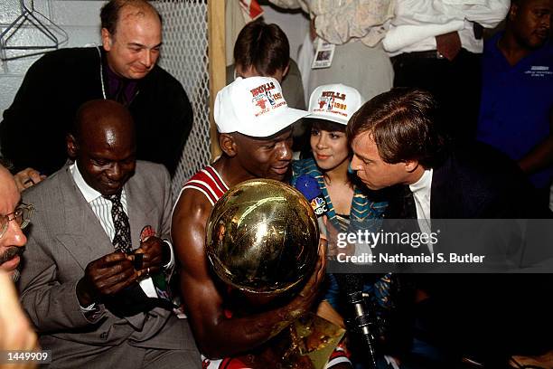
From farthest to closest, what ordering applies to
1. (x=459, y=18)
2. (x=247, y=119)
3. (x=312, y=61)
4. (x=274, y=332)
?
(x=312, y=61), (x=459, y=18), (x=247, y=119), (x=274, y=332)

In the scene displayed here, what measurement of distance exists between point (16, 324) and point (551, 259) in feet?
7.98

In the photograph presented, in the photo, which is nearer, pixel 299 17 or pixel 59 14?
pixel 59 14

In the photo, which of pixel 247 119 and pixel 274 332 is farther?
pixel 247 119

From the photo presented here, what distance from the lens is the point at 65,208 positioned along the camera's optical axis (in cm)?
230

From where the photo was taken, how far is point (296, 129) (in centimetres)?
358

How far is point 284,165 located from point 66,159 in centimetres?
161

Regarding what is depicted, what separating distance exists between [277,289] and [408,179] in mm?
1079

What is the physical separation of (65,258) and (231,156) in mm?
956

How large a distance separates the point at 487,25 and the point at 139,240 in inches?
110

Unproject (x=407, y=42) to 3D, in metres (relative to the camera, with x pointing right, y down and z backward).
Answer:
(0.94, -1.03, -3.34)

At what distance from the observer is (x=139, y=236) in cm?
247

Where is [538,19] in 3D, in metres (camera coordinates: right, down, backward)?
(1.98, -1.25, -3.51)

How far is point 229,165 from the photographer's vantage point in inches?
96.5

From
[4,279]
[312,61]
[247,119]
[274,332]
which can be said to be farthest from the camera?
[312,61]

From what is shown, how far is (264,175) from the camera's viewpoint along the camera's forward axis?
2.51 metres

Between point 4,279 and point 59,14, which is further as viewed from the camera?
point 59,14

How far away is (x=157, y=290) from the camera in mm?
2449

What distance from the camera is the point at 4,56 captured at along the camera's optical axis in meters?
2.98

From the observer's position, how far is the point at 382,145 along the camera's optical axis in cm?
227

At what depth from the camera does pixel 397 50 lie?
3.44 m

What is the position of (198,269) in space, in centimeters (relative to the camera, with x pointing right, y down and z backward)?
(-36, 39, -214)

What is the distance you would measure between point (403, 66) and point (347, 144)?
97 centimetres
